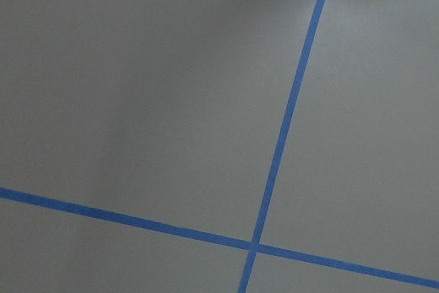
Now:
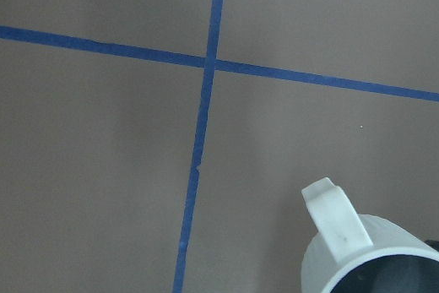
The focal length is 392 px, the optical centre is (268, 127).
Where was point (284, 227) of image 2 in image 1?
out of view
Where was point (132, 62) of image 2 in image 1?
[194, 242]
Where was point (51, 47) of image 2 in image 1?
[138, 229]
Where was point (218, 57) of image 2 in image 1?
[260, 242]
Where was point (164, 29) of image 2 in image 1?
[222, 219]
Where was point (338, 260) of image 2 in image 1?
out of view
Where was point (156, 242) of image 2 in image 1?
out of view
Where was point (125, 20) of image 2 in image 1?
[195, 211]
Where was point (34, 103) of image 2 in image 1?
[115, 270]
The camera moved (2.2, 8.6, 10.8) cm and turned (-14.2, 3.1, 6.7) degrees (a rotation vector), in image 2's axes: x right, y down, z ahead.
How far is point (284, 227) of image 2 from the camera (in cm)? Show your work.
Same point in image 1: out of view, so can't triangulate
Estimated depth ≈ 43.6 cm
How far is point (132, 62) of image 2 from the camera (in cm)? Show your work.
Same point in image 1: (194, 242)
Lens distortion: small
Without the rotation = (194, 242) rotated by (14.2, -3.1, -6.7) degrees = (183, 151)
Parallax in y = 151 - 62 = 89 px
Pixels from centre = 151 - 127 = 24 px
Depth = (focal length * move down - pixels from centre * move ahead) / parallax = (392 * 8.6 - 24 * 10.8) / 89 = (3371.2 - 259.2) / 89 = 3112 / 89 = 35.0 cm
